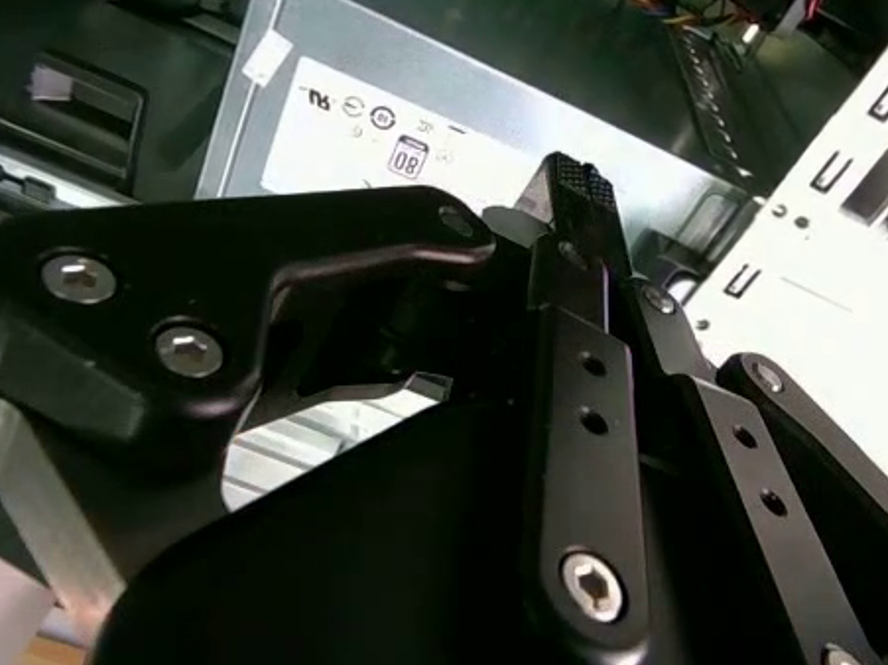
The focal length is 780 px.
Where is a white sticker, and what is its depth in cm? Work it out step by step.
Position in the image: (274, 48)
Opposite edges: (252, 79), (281, 36)
Size in the image = √((281 - 252)² + (79 - 36)²) = 52 px
Physical size ≈ 1.4 cm
Depth = focal length × physical size / size in the image = 780 × 1.4 / 52 = 21.0 cm
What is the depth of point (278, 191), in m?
0.221
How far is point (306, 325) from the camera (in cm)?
9.6
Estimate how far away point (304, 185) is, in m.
0.220
